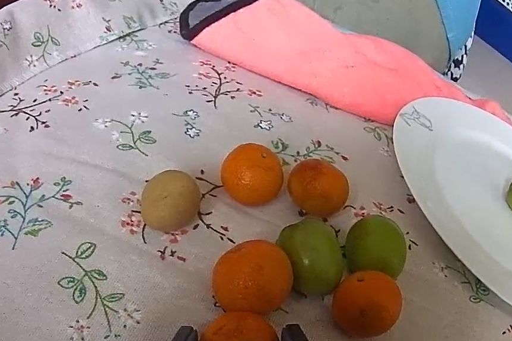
the round orange at pixel (x=250, y=174) or the pink towel nearer to camera
A) the round orange
B) the pink towel
-> A
Would a ruler show the round orange at pixel (x=250, y=174) as wider than 1.8 inches?
A) Yes
B) No
-> B
How far do you reckon the round orange at pixel (x=250, y=174) is from the pink towel at pixel (x=267, y=32)?
A) 0.6 inches
B) 5.9 inches
C) 1.2 inches
D) 2.7 inches
-> B
